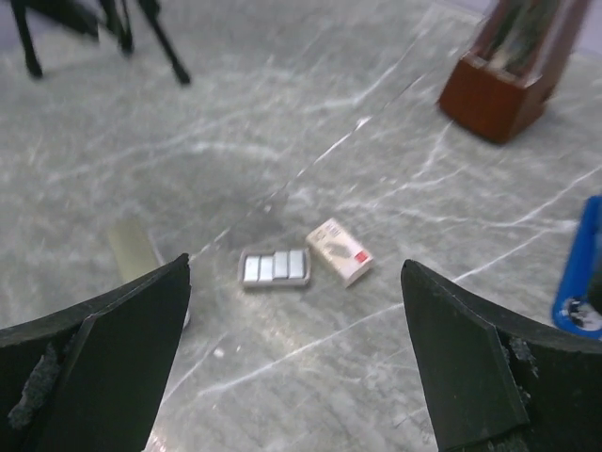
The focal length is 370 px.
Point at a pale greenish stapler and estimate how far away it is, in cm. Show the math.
Pixel: (136, 249)
Opposite edges: (115, 256), (149, 238)
Size in pixels = sqrt((149 - 115)^2 + (256 - 238)^2) = 38 px
Real size ≈ 3.3 cm
Depth = focal length * real size / size in pixels = 370 * 3.3 / 38 = 32.1 cm
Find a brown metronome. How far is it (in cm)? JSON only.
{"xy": [513, 71], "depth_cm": 35.8}
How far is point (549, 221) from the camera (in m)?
0.346
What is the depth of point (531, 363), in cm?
6.4
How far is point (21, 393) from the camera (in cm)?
6.4
